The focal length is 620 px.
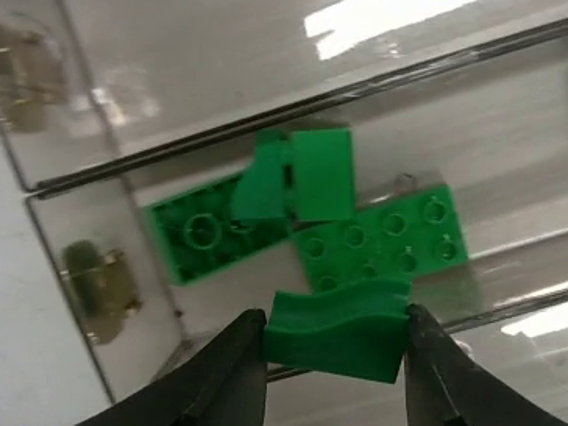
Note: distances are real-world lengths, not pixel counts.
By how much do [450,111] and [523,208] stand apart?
0.159 feet

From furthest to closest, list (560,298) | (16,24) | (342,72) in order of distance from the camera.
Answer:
(342,72)
(16,24)
(560,298)

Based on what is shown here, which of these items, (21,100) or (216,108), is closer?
(21,100)

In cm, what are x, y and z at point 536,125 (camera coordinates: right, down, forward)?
(9.7, -3.4, 23.1)

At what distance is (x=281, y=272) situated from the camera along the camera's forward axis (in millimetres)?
257

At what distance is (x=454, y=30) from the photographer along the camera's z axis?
0.752 ft

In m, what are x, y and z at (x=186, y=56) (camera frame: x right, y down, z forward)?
(-0.037, -0.060, 0.246)

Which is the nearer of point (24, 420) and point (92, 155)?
point (92, 155)

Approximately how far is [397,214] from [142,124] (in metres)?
0.107

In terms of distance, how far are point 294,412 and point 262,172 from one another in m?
0.113

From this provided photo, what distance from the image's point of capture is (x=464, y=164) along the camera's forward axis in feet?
0.779

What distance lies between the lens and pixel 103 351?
212 mm

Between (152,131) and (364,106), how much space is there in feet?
0.277

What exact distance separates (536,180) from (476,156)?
25mm

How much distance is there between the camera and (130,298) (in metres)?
0.233

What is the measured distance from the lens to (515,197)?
237mm

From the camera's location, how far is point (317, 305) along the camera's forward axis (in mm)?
146

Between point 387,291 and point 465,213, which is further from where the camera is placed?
point 465,213

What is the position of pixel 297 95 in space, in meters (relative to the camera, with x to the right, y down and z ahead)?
(0.006, -0.045, 0.242)

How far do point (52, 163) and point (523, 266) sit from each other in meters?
0.179

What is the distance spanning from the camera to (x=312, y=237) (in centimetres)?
23.9

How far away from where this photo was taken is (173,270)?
229mm

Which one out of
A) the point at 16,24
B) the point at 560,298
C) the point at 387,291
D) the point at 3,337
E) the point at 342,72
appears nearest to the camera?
the point at 387,291
